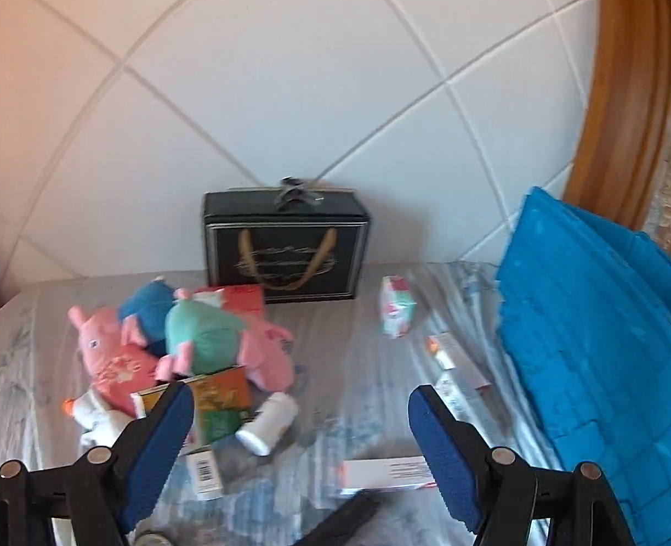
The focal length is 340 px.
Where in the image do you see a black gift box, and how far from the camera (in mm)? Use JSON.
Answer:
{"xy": [286, 245], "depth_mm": 579}

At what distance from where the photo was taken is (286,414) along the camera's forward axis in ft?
1.347

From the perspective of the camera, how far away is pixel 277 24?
473 mm

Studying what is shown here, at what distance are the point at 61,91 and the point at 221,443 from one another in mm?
680

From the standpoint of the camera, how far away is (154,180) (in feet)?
1.893

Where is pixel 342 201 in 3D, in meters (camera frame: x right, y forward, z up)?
(0.015, 0.628, 0.134)

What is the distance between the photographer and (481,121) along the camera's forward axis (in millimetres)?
659

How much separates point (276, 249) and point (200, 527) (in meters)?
0.448

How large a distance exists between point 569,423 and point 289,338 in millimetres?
462

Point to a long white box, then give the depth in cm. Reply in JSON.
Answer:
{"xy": [387, 473], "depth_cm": 37.1}

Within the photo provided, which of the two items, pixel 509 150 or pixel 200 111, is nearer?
pixel 200 111

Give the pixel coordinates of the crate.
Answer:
(601,366)

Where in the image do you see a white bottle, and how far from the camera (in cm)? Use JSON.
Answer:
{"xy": [269, 423], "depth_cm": 38.9}

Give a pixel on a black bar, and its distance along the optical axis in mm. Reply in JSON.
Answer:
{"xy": [322, 541], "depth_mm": 284}

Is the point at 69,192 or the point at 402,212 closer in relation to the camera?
the point at 69,192

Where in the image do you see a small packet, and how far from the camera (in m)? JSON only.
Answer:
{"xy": [396, 305], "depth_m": 0.587}

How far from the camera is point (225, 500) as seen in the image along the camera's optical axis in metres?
0.324

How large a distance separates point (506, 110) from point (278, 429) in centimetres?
79.1

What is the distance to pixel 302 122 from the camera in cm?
59.2

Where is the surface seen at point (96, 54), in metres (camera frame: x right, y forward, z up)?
(-0.411, 0.400, 0.410)

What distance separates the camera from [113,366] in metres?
0.395

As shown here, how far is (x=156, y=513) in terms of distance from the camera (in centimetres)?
28.4

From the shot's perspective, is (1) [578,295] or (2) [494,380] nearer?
(1) [578,295]
